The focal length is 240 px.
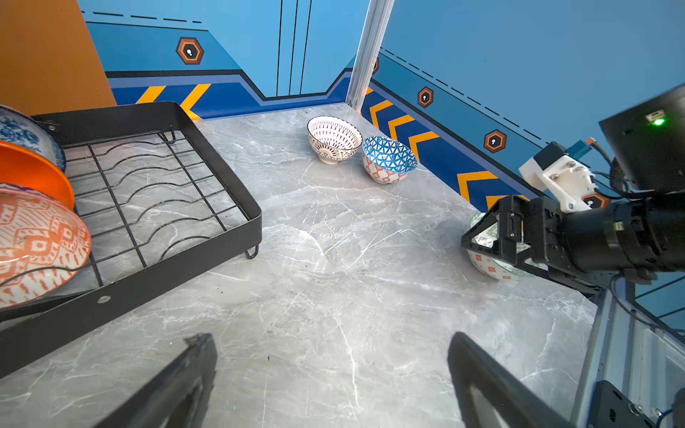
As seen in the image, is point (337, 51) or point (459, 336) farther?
point (337, 51)

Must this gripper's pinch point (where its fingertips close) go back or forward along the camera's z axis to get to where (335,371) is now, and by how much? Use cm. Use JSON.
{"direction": "forward", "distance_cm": 16.9}

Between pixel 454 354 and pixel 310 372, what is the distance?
0.209 m

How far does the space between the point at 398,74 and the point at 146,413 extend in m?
0.748

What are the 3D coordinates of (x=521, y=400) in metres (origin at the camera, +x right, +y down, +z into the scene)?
(0.050, 0.048, 0.064)

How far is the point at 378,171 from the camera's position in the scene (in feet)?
1.486

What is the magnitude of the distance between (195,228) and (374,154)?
37.2 cm

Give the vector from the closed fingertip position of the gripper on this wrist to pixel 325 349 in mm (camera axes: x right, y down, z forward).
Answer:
(-9, 98, 181)

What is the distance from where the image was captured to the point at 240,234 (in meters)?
0.272

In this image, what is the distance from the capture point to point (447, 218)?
48.4cm

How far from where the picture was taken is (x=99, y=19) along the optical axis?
35.9cm

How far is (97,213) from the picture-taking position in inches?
11.53

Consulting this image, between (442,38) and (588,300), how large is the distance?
0.570 m

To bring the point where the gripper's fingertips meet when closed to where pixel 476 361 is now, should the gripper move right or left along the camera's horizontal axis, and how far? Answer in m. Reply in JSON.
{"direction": "right", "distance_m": 0.049}

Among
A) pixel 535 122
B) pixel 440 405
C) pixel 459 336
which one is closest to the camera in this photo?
pixel 459 336

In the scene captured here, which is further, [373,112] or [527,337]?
[373,112]

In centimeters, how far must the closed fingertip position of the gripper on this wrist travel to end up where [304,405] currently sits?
19.5

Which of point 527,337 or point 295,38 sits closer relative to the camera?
point 527,337

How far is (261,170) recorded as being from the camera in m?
0.444

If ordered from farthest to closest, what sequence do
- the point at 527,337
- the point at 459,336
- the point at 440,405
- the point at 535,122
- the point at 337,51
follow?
the point at 337,51 → the point at 535,122 → the point at 527,337 → the point at 440,405 → the point at 459,336

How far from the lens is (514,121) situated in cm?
49.5

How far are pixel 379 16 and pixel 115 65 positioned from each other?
0.584 meters

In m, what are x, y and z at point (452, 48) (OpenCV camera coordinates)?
(0.268, -0.341, 0.540)

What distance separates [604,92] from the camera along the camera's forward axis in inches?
15.60

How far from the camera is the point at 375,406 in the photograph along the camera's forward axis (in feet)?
0.821

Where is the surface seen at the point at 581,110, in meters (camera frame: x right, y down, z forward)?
(0.436, -0.163, 0.421)

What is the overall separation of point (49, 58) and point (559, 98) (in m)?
0.835
